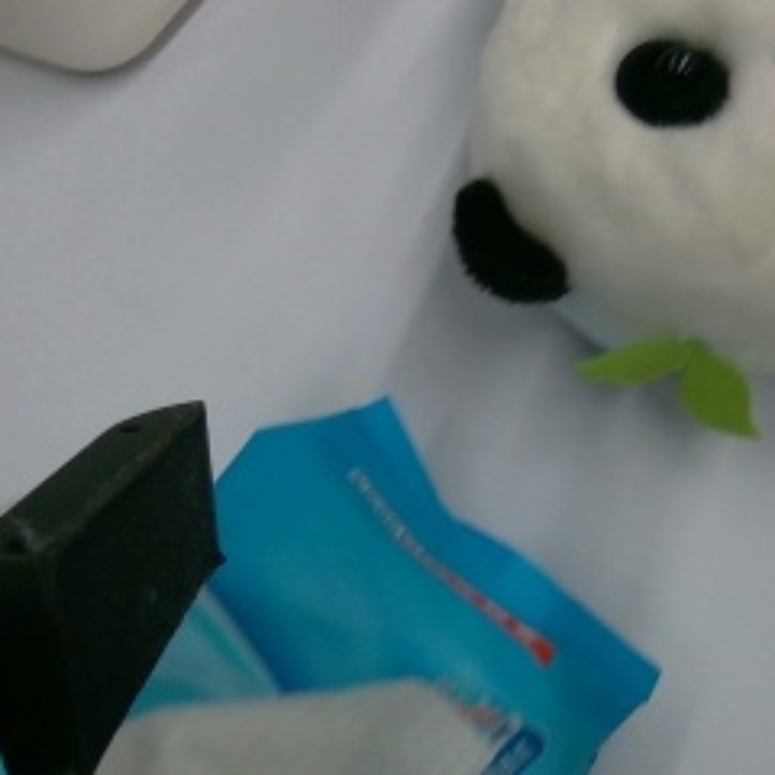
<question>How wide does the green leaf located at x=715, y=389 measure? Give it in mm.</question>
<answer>20</answer>
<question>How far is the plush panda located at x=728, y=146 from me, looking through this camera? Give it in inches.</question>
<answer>6.5</answer>
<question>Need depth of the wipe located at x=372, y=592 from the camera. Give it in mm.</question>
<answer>152</answer>
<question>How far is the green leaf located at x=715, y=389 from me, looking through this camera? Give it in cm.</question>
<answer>19.8</answer>
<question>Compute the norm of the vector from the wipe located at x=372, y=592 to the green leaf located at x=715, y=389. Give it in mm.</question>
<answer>112</answer>
